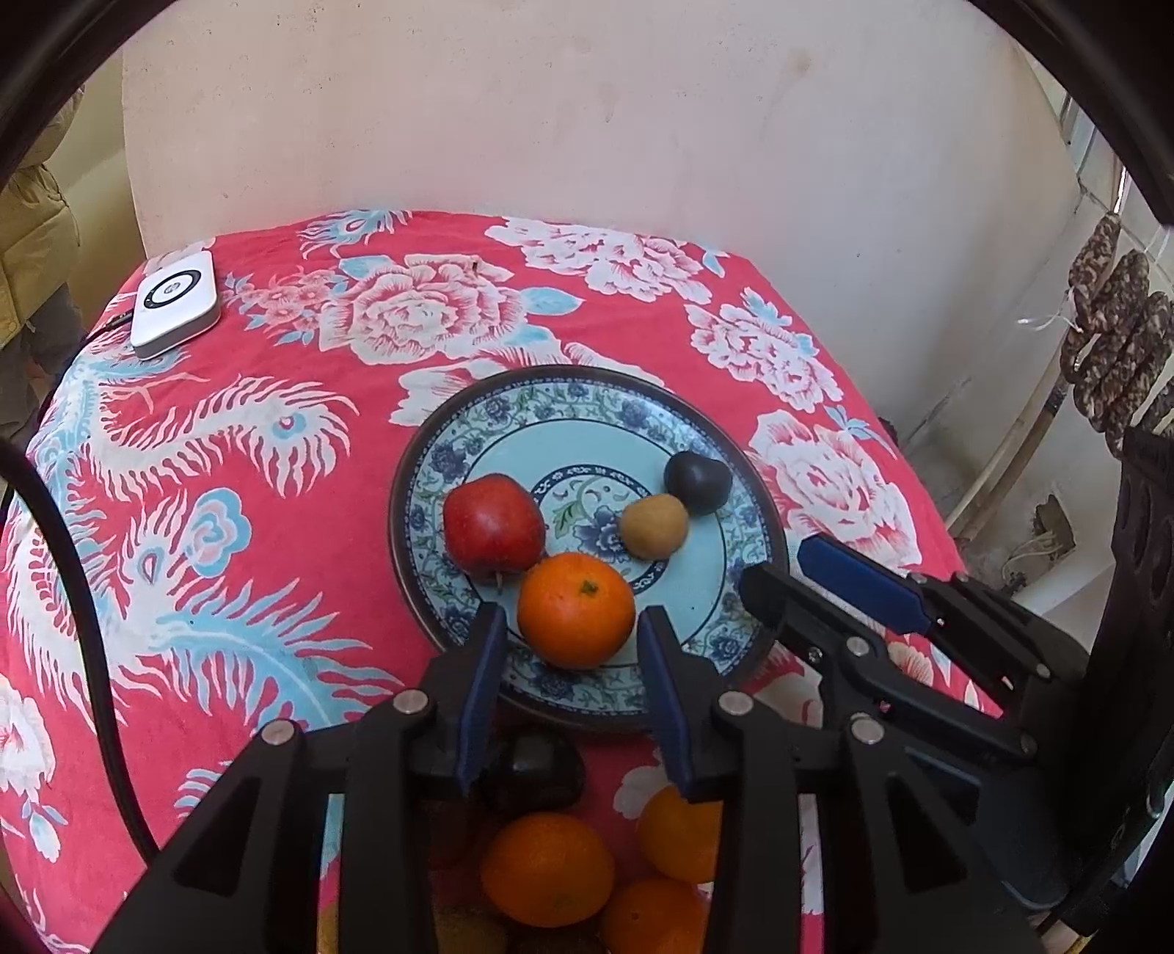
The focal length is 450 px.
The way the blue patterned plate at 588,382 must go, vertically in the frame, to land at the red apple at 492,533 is down.
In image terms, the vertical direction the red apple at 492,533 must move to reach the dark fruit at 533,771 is down.
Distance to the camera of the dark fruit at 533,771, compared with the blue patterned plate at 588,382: closer.
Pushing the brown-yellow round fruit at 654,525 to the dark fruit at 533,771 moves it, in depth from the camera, closer
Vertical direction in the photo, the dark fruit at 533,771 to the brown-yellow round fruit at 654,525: up.
